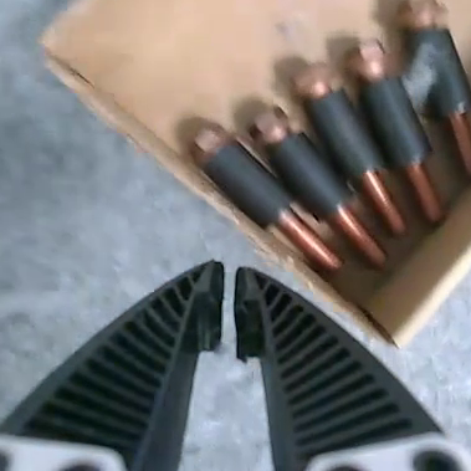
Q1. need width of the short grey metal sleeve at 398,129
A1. 1.8 centimetres

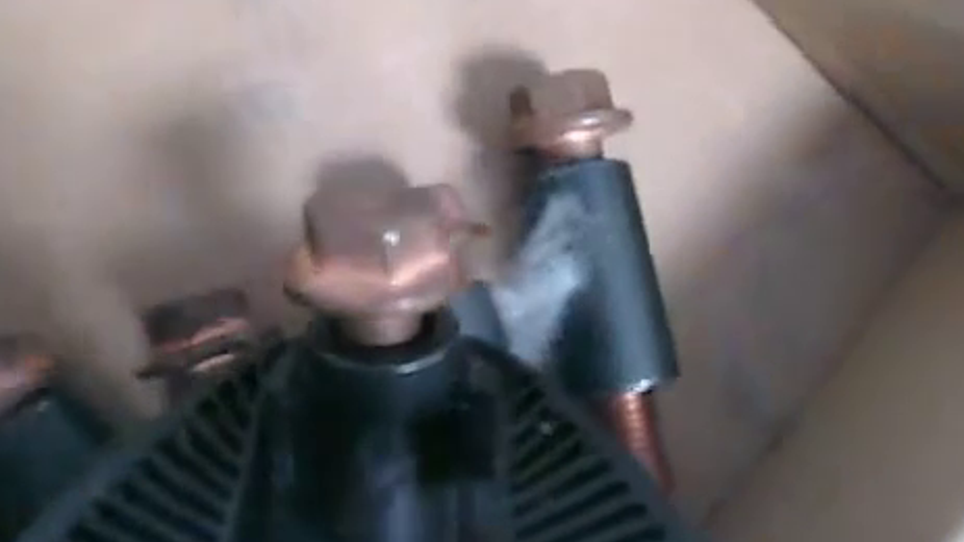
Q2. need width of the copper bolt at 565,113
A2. 2.0 centimetres

